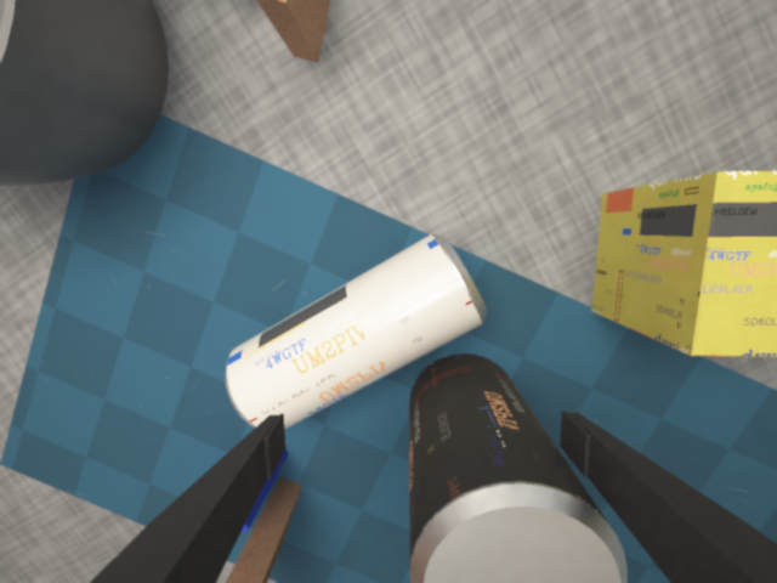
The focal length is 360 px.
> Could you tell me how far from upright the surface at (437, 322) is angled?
around 70 degrees
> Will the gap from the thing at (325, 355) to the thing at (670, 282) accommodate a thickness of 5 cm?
yes
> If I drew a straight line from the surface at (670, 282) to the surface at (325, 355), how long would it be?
around 15 cm
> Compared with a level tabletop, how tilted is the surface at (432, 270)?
around 30 degrees
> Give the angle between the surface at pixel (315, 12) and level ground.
around 90 degrees
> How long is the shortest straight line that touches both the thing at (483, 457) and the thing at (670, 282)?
around 6 cm
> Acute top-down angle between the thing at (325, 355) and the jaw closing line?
around 29 degrees
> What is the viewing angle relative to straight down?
around 10 degrees
